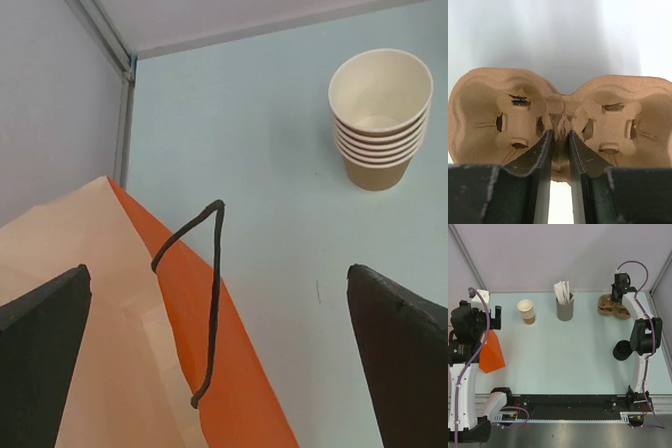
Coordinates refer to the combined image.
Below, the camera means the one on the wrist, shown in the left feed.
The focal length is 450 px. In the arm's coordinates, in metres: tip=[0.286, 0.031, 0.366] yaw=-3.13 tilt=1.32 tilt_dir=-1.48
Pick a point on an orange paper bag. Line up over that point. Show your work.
Orange paper bag: at (246, 401)
Where the gripper would land: (315, 374)
Offset right in the image: about -0.038 m
Offset up in the image: about -0.032 m
Image right, in the arm's axes = (cos(yaw), sin(yaw)) = (cos(-3.13), sin(-3.13)) = (-1.000, -0.012)
Image up, in the arm's axes = (-sin(yaw), cos(yaw)) = (0.012, -1.000)
Move = offset right * image right + offset up * image up = -0.038 * (-1.000, -0.012) + (-0.032) * (0.012, -1.000) = (0.038, 0.032) m
Target = tip + move = (0.286, 0.031) + (0.038, 0.032) = (0.324, 0.063) m
Distance to move = sqrt(0.038^2 + 0.032^2) = 0.050 m
Lined up before moving (within 0.02 m)? 0.050 >= 0.02, so no
